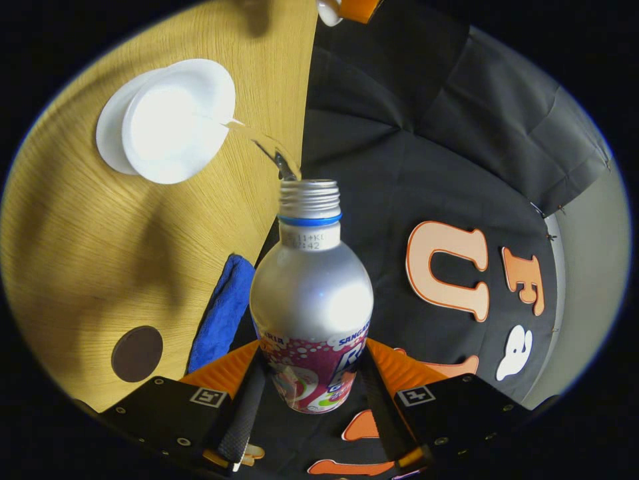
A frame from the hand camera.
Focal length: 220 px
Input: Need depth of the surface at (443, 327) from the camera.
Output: 442mm
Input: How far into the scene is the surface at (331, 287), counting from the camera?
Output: 83mm
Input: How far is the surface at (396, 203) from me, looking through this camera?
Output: 587mm
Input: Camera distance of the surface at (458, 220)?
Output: 582mm
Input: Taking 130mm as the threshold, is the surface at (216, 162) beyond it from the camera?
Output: yes
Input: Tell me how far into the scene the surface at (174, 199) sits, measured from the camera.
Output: 156mm
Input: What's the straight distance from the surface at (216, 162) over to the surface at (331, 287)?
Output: 211mm
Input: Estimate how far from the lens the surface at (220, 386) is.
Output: 72mm
